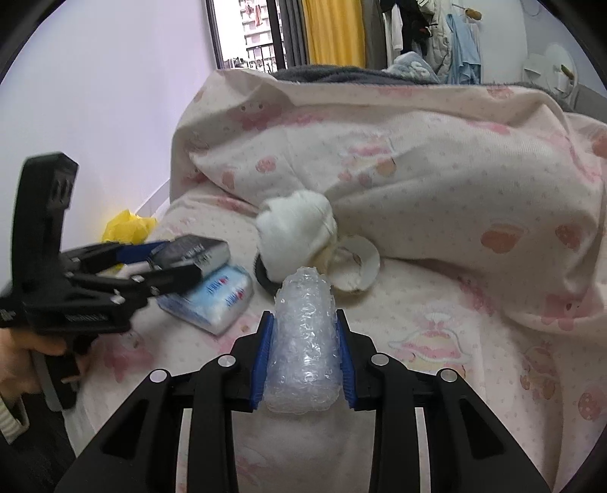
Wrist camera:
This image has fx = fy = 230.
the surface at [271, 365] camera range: 9.7 cm
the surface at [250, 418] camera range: 10.9 cm
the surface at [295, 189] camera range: 20.3 cm
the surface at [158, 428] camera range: 4.1 cm
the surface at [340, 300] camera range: 17.2 cm
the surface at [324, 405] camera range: 9.1 cm
